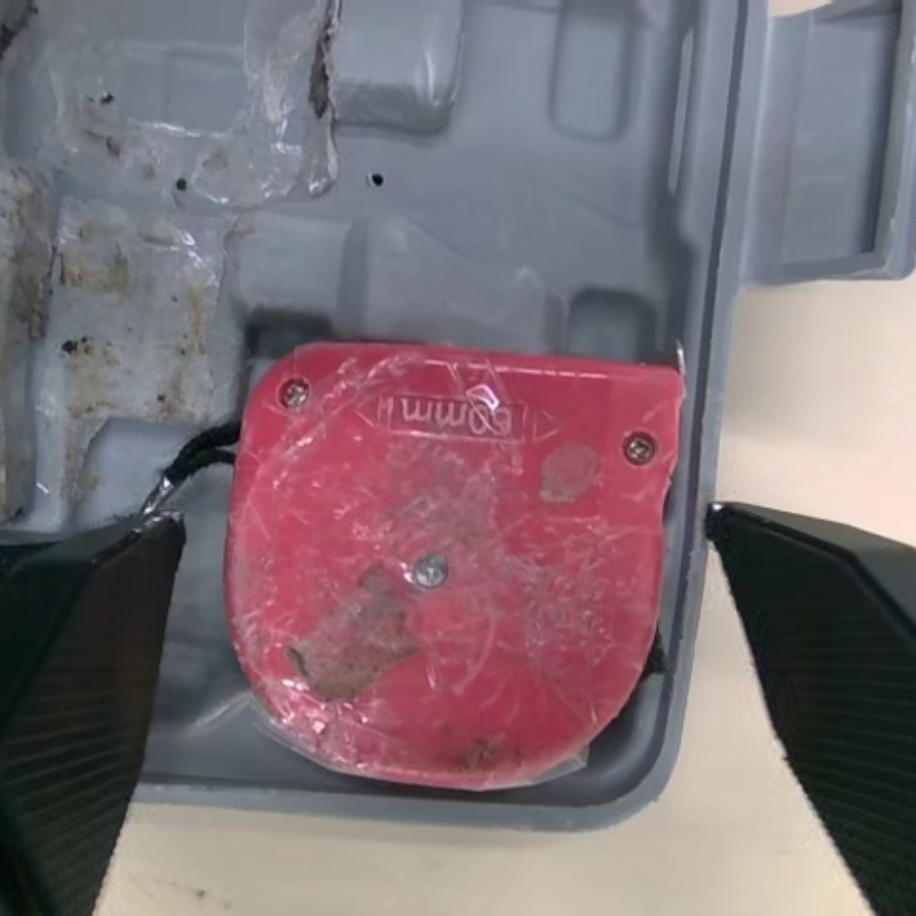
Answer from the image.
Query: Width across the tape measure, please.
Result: 6.1cm
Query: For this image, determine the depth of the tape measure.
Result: 10.3cm
